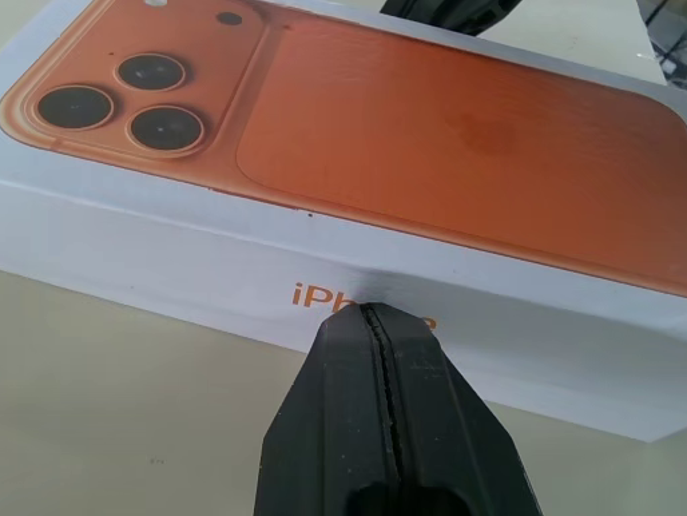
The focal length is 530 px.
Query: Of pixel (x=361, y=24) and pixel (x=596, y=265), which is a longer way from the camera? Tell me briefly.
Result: It's pixel (x=361, y=24).
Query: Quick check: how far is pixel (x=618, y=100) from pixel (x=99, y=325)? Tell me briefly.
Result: Best guess: 0.143 m.
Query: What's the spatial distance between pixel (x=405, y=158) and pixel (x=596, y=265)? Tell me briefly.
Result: roughly 0.042 m
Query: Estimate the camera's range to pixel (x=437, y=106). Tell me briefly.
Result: Approximately 0.124 m.
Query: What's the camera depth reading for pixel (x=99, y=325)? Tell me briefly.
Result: Pixel (x=99, y=325) sits about 0.119 m away.
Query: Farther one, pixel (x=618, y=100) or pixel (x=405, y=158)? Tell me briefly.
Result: That would be pixel (x=618, y=100).
